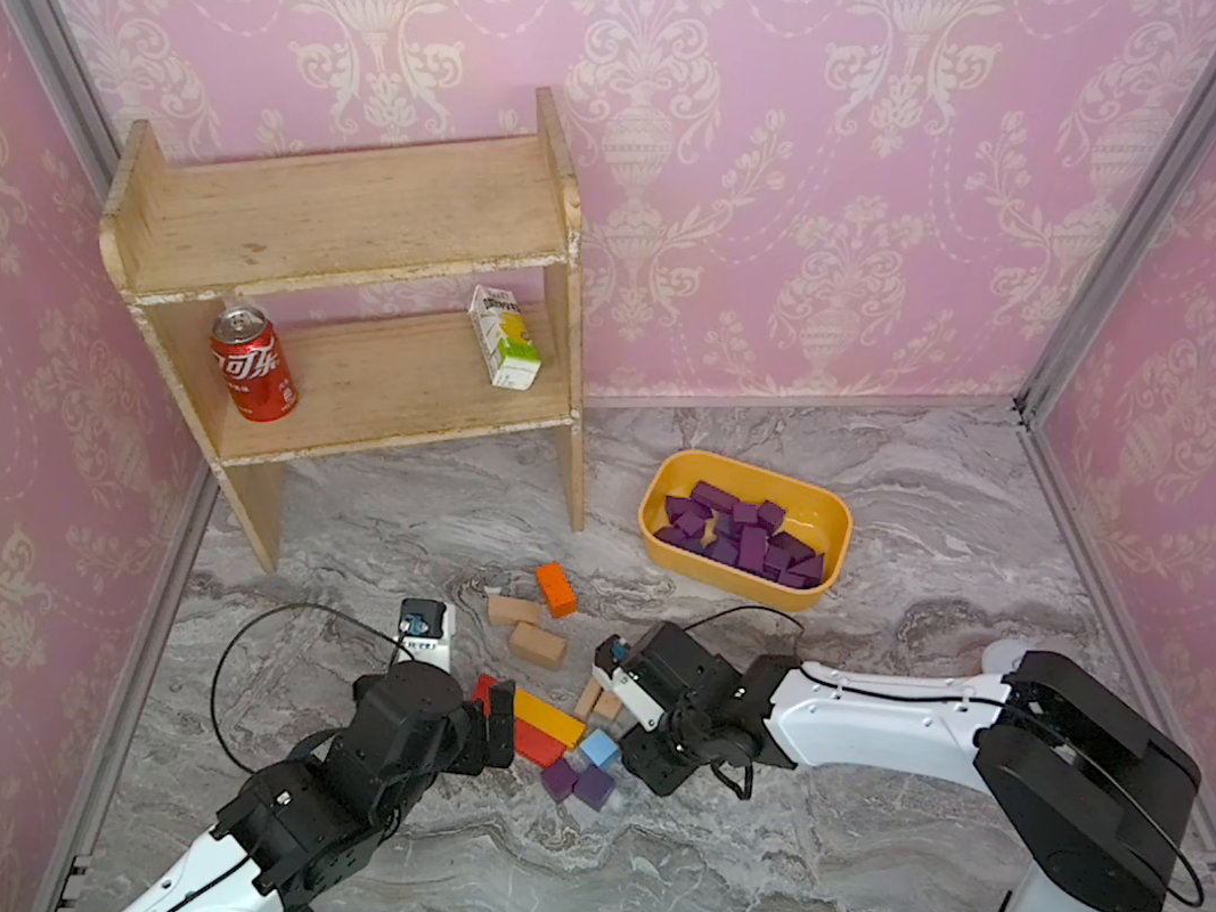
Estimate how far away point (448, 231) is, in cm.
77.5
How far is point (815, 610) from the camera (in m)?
1.010
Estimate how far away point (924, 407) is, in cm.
123.4
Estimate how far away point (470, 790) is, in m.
0.882
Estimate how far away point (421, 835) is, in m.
0.856
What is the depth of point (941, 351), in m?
1.202
